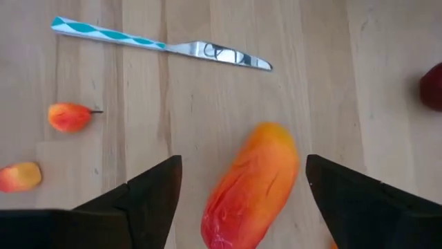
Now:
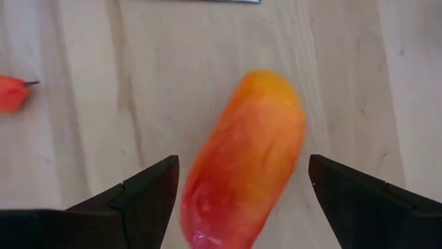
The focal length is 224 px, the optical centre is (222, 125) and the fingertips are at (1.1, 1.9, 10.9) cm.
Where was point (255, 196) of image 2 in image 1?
[260, 213]
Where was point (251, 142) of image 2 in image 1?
[261, 175]
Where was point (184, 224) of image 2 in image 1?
[205, 230]
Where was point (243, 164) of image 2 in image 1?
[254, 190]
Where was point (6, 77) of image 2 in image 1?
[80, 105]
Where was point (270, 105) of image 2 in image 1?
[276, 150]
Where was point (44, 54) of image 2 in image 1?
[107, 90]
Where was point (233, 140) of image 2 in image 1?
[248, 172]
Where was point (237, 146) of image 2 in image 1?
[250, 177]
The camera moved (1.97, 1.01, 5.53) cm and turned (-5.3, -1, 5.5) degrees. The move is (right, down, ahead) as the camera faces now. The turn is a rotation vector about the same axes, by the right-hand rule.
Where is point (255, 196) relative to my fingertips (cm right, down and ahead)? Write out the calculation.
Same point in image 1: (260, 213)
Lens distortion: small
With the camera's turn undone = (260, 213) rotated by (5.3, 1, -5.5) degrees = (270, 186)
Disparity in x = 270 - 255 = 15 px
Pixels from centre = 270 - 222 = 48 px
Depth = (focal length · move right - pixels from centre · move ahead) / disparity = (224 · 1.97 - 48 · 5.53) / 15 = (441.28 - 265.44) / 15 = 175.84 / 15 = 11.7 cm
Right of the camera = (x - centre x) · depth / focal length = (255 - 222) · 11.7 / 224 = 1.7 cm
Down from the camera = (y - centre y) · depth / focal length = (196 - 125) · 11.7 / 224 = 3.7 cm
From the fingertips = (right, down, depth) - fingertips = (1.7, 3.7, 11.7) - (1.1, 1.9, 10.9) = (0.6, 1.8, 0.8) cm
Between the fingers? no
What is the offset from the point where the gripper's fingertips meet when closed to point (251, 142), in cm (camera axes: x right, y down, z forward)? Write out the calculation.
Same point in image 1: (261, 175)
Lens distortion: small
With the camera's turn undone = (261, 175) rotated by (5.3, 1, -5.5) degrees = (268, 150)
Disparity in x = 268 - 251 = 17 px
Pixels from centre = 268 - 222 = 46 px
Depth = (focal length · move right - pixels from centre · move ahead) / disparity = (224 · 1.97 - 46 · 5.53) / 17 = (441.28 - 254.38) / 17 = 186.9 / 17 = 11.0 cm
Right of the camera = (x - centre x) · depth / focal length = (251 - 222) · 11.0 / 224 = 1.4 cm
Down from the camera = (y - centre y) · depth / focal length = (142 - 125) · 11.0 / 224 = 0.8 cm
From the fingertips = (right, down, depth) - fingertips = (1.4, 0.8, 11.0) - (1.1, 1.9, 10.9) = (0.3, -1.1, 0.1) cm
Between the fingers? yes
